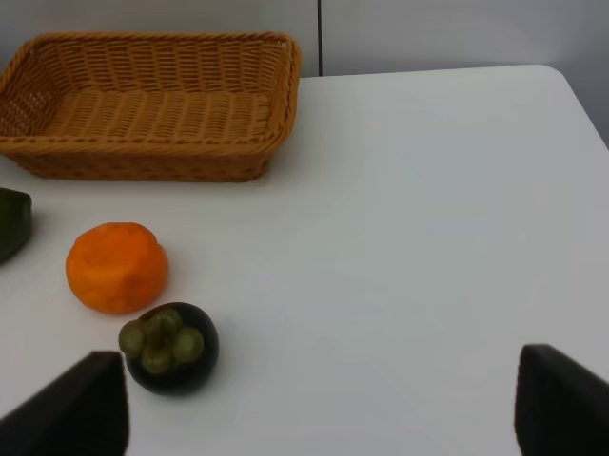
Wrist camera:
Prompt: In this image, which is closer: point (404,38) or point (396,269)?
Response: point (396,269)

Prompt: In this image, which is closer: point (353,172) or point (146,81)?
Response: point (353,172)

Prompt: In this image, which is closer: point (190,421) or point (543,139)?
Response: point (190,421)

